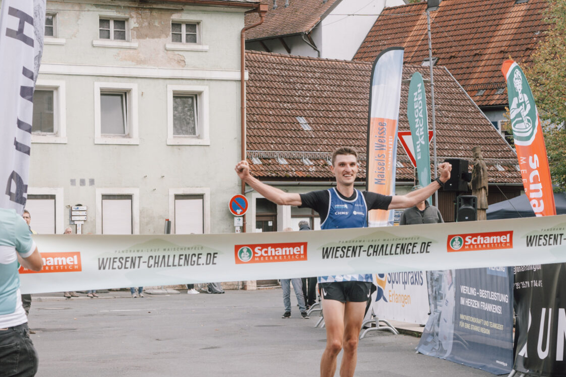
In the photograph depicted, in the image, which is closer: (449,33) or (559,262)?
(559,262)

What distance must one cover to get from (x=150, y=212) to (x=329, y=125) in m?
7.39

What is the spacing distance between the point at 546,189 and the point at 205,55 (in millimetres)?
20191

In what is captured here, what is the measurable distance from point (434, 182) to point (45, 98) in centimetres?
2559

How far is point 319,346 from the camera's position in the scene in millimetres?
13968

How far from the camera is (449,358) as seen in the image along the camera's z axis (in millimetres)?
12550

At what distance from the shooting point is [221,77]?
34309 millimetres

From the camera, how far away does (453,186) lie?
403 inches

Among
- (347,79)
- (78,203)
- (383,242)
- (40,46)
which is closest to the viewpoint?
(40,46)

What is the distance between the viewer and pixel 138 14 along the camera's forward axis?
109 ft

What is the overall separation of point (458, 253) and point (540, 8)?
35810 mm

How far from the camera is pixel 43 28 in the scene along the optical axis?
6255 millimetres

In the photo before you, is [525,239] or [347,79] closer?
[525,239]

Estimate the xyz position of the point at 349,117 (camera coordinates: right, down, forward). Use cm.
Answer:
(234, -248, 3777)

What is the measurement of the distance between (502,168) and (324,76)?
23.9ft

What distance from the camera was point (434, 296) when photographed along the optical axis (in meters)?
13.4

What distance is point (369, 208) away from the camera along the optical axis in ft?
28.0

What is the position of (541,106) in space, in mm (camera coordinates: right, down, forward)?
(7219, -2284, 29898)

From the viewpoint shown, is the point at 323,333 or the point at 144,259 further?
the point at 323,333

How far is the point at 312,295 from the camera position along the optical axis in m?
19.4

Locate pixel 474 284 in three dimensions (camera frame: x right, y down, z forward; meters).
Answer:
(2.18, 1.10, 12.22)

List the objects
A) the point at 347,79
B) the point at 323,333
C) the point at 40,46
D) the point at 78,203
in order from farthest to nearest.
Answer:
the point at 347,79 → the point at 78,203 → the point at 323,333 → the point at 40,46

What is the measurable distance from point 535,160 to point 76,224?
18.8m
